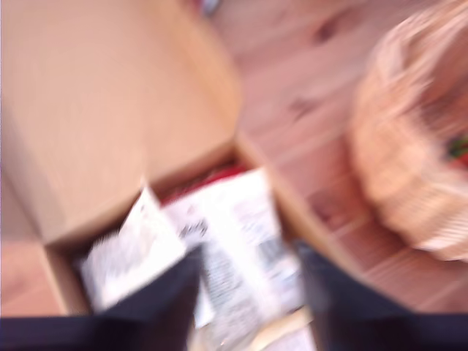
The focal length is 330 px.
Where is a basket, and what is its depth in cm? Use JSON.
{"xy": [412, 99], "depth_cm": 25.7}
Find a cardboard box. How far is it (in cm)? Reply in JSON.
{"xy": [122, 91], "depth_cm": 31.4}
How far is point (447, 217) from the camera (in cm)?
25.6
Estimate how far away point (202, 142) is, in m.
0.316
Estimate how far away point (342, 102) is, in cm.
42.9
